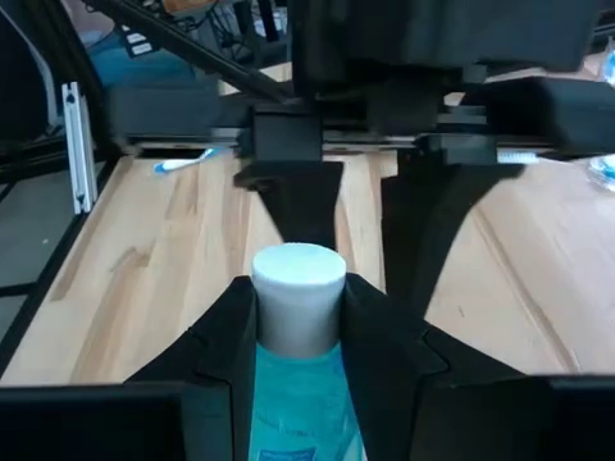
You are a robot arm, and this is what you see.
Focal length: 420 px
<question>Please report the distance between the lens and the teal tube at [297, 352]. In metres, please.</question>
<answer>0.096</answer>
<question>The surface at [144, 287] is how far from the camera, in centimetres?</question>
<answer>33.7</answer>
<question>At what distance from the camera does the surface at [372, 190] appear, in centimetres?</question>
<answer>37.6</answer>
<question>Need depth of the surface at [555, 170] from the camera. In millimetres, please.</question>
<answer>349</answer>
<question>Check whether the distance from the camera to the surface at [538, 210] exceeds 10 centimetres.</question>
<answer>yes</answer>
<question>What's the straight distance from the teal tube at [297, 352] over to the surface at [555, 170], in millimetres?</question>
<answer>329</answer>
